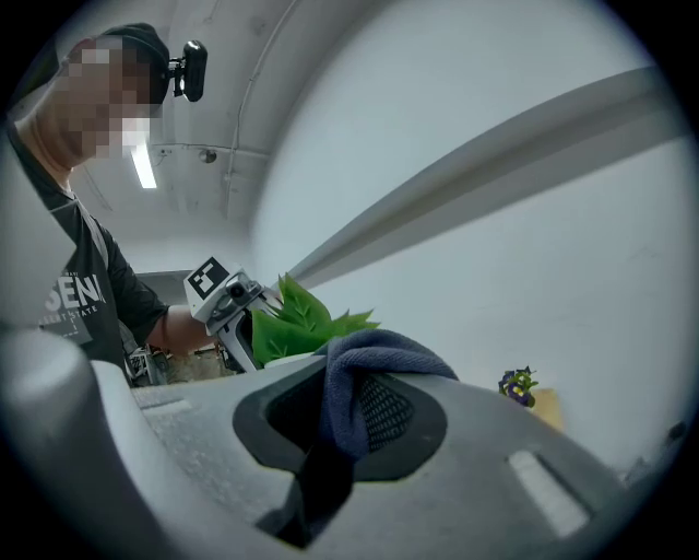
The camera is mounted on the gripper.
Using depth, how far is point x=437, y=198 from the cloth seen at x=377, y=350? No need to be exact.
62 cm
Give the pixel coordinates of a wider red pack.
no wider red pack in view
